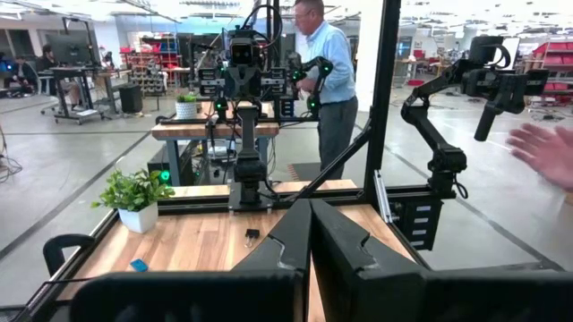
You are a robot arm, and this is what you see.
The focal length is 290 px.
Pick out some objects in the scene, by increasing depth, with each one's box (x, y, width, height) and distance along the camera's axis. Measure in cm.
1. green potted plant: [91, 170, 84, 63], 67.4 cm
2. standing desk: [58, 180, 356, 142], 69.6 cm
3. standing desk: [151, 102, 128, 85], 168.2 cm
4. green potted plant: [175, 95, 22, 24], 186.4 cm
5. standing desk: [49, 67, 55, 58], 440.8 cm
6. black computer monitor: [46, 35, 47, 31], 443.1 cm
7. standing desk: [95, 70, 36, 44], 466.1 cm
8. red shelving unit: [140, 34, 41, 50], 475.8 cm
9. standing desk: [162, 67, 29, 21], 478.8 cm
10. red shelving unit: [121, 50, 45, 46], 491.8 cm

